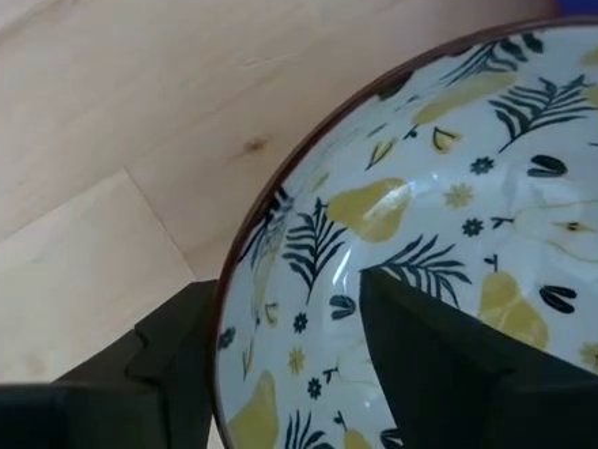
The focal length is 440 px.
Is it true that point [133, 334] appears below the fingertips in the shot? yes
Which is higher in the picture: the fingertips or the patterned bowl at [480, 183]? the patterned bowl at [480, 183]
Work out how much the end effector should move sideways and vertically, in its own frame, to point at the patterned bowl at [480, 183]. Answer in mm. right 48 mm / up 24 mm
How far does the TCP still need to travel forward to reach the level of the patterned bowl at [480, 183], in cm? 0.9 cm
